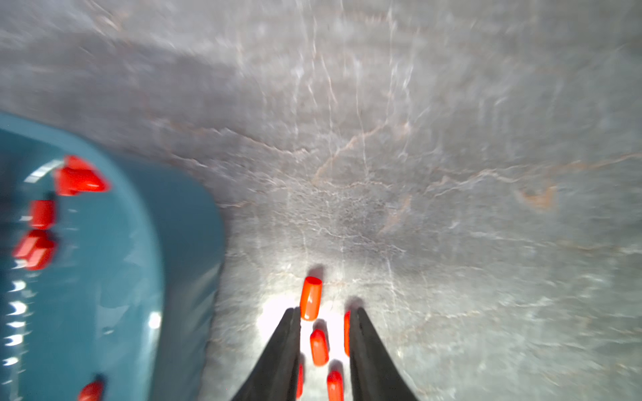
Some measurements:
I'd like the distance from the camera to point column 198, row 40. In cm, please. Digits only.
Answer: 13.8
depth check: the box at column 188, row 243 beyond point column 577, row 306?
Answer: nope
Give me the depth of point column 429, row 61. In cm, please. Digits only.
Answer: 12.7
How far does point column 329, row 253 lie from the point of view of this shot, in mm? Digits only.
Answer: 136
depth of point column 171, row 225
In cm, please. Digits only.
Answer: 8.6
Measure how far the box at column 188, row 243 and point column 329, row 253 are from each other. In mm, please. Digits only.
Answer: 75
